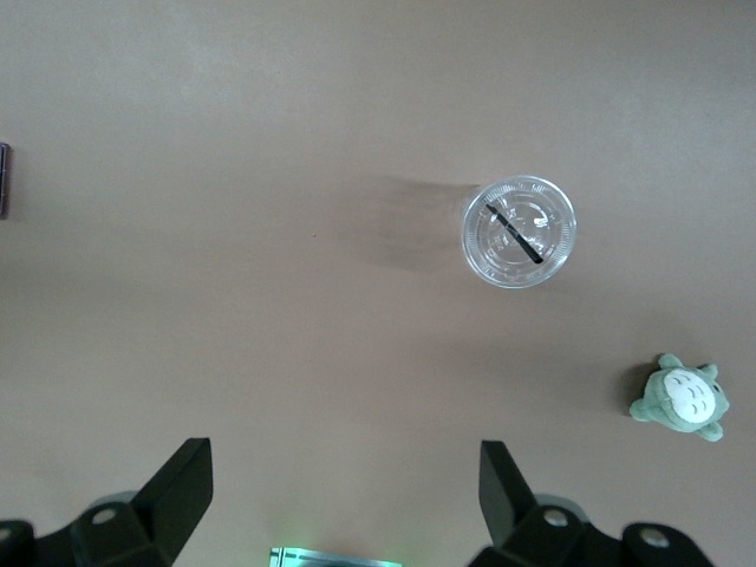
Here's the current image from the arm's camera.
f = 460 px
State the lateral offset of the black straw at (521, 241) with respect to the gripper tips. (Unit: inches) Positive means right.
+5.0
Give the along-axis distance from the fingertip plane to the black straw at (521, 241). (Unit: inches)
8.6
